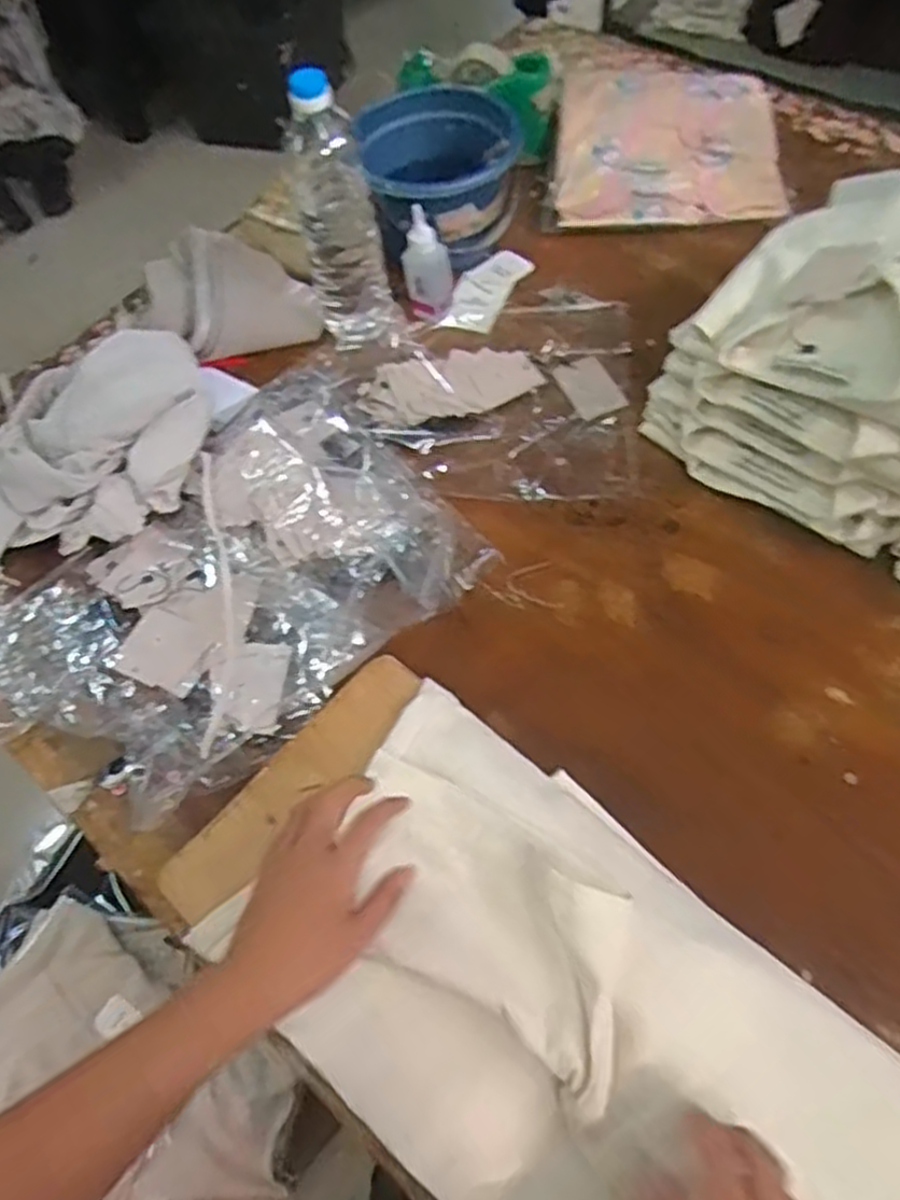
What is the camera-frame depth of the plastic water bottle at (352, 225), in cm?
83.0
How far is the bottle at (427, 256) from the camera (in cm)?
88.9
